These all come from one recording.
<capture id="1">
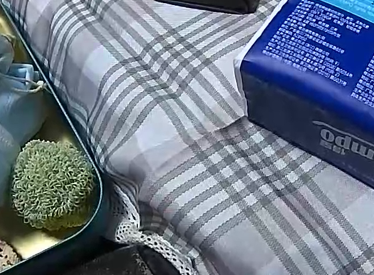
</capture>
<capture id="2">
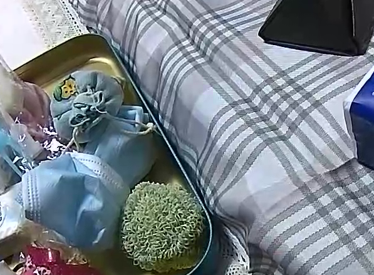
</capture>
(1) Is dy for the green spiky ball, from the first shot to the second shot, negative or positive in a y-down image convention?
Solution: positive
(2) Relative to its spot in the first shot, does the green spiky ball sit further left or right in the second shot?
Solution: right
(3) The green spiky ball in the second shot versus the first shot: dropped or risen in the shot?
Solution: dropped
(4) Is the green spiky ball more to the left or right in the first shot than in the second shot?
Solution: left
